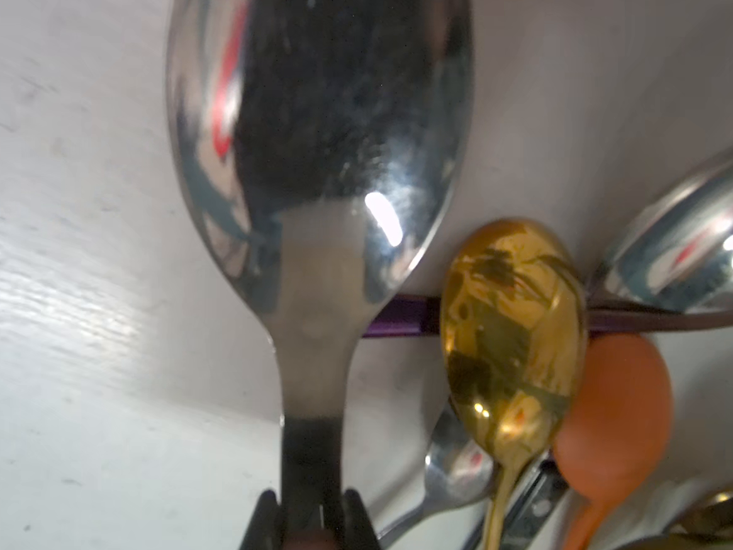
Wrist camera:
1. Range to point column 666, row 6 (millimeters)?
It's 101mm away.
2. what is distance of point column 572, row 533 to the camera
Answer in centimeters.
About 14.5cm.
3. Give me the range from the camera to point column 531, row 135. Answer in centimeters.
It's about 10.2cm away.
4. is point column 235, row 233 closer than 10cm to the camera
yes
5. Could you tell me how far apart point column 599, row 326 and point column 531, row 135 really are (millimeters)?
That's roughly 51mm.
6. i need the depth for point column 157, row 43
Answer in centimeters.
The camera is 7.1cm from point column 157, row 43.
